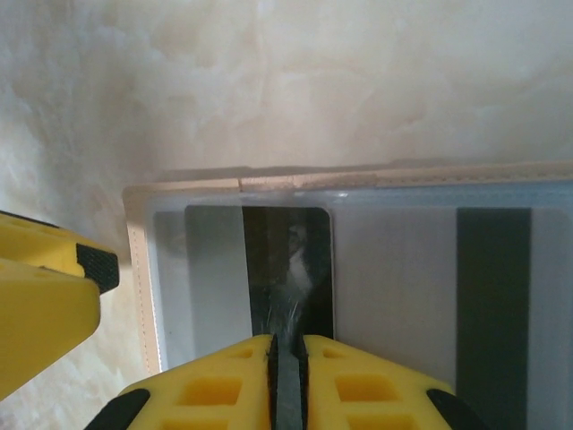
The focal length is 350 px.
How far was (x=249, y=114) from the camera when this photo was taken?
0.361 ft

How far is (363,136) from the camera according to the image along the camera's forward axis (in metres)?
0.09

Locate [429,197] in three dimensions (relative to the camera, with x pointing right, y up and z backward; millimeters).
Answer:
(34, 5, -84)

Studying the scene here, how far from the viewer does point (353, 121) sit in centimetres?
9.2

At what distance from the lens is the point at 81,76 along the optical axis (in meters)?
0.16

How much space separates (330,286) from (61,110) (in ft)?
0.53

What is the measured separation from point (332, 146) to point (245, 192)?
1.31 inches

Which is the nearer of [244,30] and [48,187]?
[244,30]

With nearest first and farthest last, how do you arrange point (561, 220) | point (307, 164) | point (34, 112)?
point (561, 220) < point (307, 164) < point (34, 112)

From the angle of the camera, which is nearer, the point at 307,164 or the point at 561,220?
the point at 561,220

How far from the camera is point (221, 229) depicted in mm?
121

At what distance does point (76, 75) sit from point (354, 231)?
0.495 ft

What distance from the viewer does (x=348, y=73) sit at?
91mm

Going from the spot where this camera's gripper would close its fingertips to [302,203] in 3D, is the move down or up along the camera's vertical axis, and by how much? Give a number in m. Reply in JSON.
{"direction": "up", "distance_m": 0.040}

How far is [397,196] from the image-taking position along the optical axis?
88 millimetres

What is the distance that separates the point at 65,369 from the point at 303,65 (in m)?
0.22

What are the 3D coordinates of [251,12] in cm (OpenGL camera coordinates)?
(-1.1, 6.2, -10.5)

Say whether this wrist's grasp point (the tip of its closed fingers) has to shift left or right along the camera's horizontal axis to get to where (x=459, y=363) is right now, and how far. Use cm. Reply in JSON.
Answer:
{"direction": "right", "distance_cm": 4.1}

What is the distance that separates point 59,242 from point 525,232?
0.15 m

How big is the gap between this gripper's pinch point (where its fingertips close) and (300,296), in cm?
1.8

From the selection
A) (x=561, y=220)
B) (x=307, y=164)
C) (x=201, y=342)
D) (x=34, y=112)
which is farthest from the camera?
(x=34, y=112)

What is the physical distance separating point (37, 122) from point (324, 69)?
0.17m

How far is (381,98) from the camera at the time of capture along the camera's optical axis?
8.7 cm

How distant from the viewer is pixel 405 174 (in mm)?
86

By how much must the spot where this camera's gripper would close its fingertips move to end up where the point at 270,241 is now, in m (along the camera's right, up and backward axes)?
(-0.006, 0.028, -0.016)

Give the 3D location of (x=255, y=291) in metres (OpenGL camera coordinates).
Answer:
(-0.010, -0.024, -0.115)

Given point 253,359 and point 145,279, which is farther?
point 145,279
